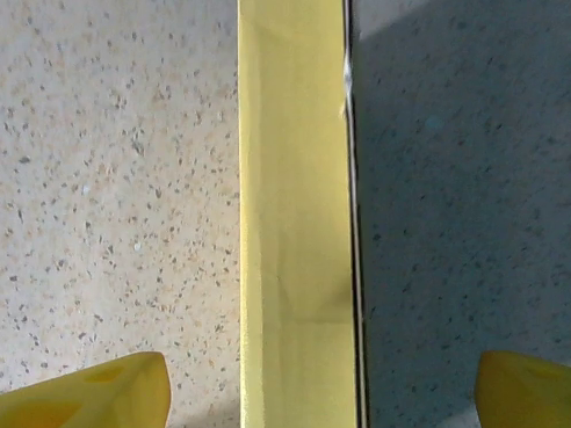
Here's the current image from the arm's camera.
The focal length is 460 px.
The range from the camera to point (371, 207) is 9.7 inches.
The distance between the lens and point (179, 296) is 9.5 inches.
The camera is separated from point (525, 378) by 2.9 inches.
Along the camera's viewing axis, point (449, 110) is 10.0 inches out.
